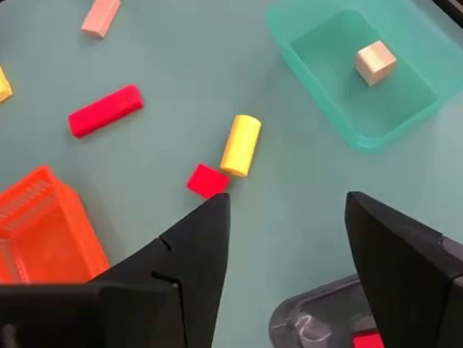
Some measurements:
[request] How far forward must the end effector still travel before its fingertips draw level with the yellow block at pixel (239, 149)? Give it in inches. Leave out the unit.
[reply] 9.8
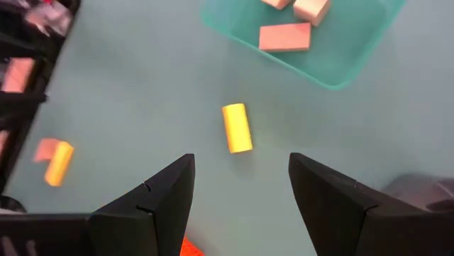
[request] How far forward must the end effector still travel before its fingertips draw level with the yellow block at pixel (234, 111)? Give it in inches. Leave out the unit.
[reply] 7.4
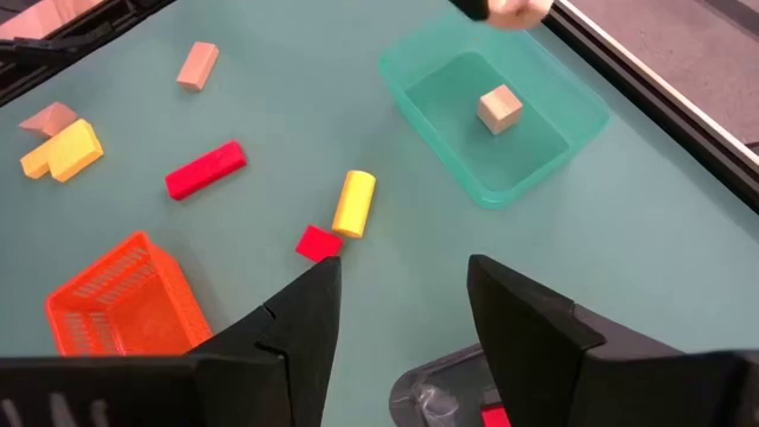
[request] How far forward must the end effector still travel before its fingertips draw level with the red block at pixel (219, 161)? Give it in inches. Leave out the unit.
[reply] 12.8
